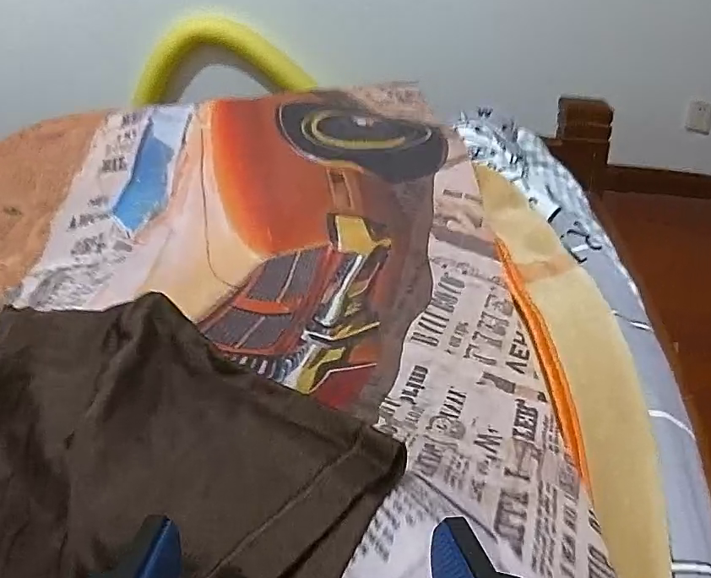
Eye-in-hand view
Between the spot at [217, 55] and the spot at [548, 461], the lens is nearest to the spot at [548, 461].
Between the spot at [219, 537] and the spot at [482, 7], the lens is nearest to the spot at [219, 537].
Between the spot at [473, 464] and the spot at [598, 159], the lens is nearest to the spot at [473, 464].
